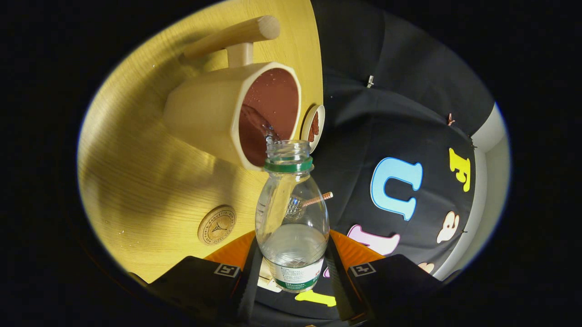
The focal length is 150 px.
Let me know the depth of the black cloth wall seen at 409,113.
68.1 centimeters
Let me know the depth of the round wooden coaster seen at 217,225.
23.9 centimeters
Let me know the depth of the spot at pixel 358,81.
72.2 centimeters
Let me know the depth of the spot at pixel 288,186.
9.3 centimeters
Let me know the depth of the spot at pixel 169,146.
12.0 centimeters
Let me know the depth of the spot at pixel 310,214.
9.6 centimeters
